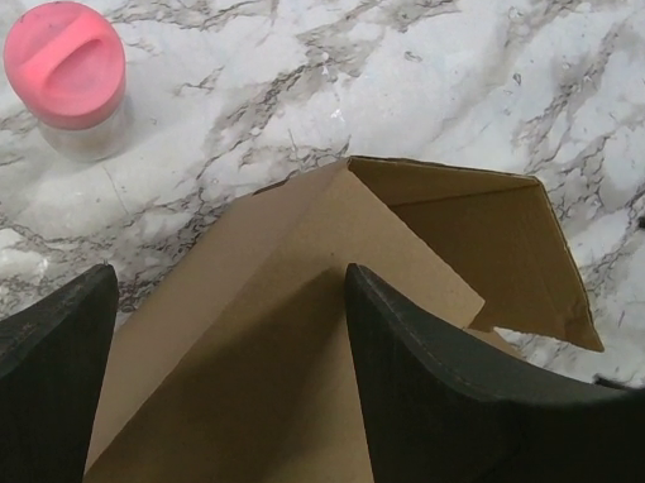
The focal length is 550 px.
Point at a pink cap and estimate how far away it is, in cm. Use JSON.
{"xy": [66, 62], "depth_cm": 18.9}
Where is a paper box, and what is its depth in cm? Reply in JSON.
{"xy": [229, 421], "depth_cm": 14.1}
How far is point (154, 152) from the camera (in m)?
0.32
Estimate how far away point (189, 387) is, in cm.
13.6
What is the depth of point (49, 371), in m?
0.10
